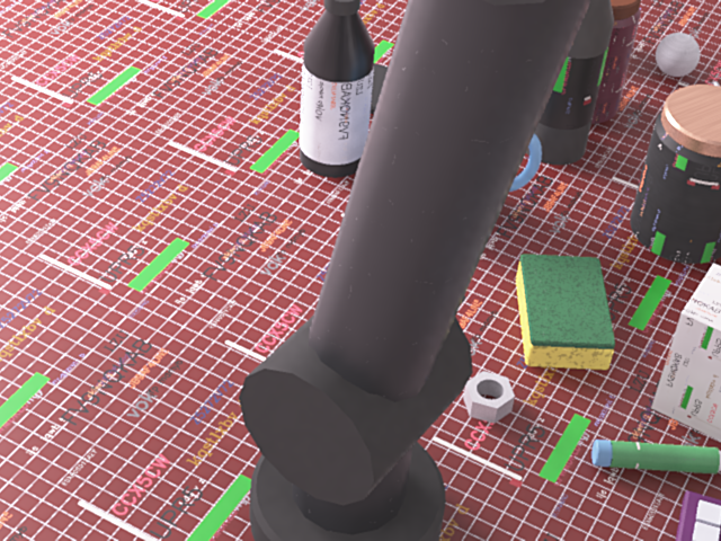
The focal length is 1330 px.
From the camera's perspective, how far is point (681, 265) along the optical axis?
1115 mm

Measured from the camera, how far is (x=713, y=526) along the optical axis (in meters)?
0.896

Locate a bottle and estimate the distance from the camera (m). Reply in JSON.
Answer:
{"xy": [336, 90], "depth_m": 1.108}

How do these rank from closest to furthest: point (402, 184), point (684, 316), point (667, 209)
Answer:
point (402, 184) < point (684, 316) < point (667, 209)

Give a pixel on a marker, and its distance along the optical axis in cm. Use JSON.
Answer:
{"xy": [662, 457], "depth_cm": 93.9}

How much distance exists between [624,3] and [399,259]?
586mm

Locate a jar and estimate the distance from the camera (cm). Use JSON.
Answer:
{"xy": [697, 174], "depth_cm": 104.7}

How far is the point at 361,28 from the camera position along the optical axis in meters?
1.092

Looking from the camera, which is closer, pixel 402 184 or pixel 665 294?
pixel 402 184

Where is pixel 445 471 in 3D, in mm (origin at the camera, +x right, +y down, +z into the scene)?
(60, 142, 939)

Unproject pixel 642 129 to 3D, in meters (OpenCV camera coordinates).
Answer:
(0.266, -0.133, 1.253)

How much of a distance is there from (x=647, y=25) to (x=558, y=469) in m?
0.615

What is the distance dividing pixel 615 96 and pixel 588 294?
272 millimetres

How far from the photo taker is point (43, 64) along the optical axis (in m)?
1.269

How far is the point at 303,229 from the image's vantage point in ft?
3.669

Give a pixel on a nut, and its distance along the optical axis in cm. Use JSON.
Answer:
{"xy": [489, 388], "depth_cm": 98.9}

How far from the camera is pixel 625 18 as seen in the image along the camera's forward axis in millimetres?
1175

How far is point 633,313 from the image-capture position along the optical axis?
106.8cm

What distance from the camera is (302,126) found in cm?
115.7

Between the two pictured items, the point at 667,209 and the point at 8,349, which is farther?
the point at 667,209

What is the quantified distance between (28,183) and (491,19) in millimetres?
677
